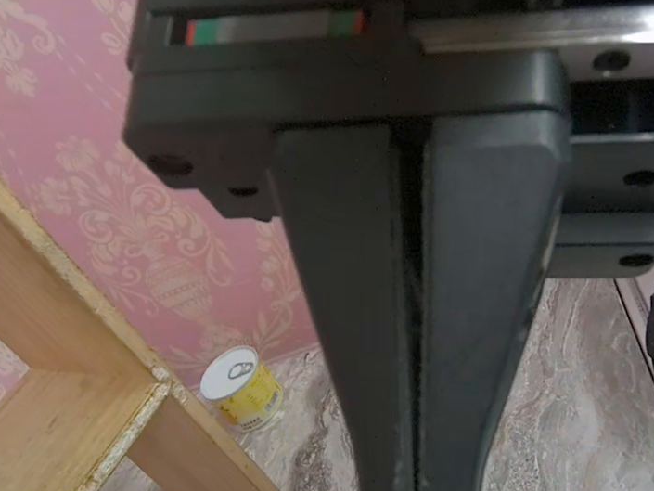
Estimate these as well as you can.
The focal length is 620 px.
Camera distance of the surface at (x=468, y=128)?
Close to 9.1 centimetres.

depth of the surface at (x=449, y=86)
9.3 centimetres, roughly.

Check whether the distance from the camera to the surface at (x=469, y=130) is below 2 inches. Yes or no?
no

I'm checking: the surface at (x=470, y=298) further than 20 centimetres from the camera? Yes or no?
no

